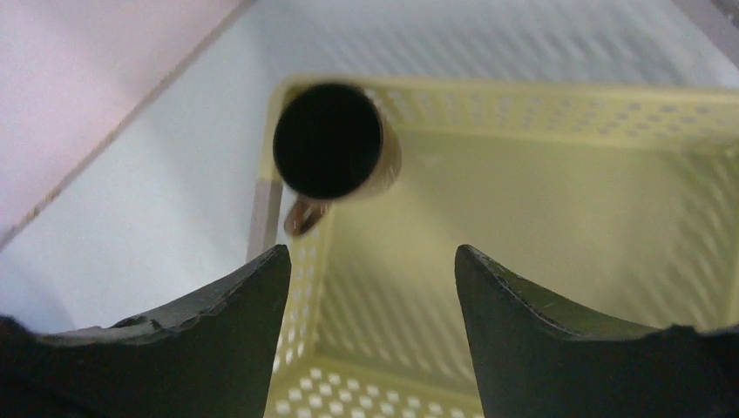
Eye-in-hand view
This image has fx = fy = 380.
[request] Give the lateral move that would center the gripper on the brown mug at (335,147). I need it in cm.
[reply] About 2.6 cm left, I think.
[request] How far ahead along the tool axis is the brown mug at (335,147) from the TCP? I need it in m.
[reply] Roughly 0.120 m ahead of the tips.
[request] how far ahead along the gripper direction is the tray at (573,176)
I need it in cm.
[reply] 9.4 cm ahead.
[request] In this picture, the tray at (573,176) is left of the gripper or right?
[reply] I'm going with right.
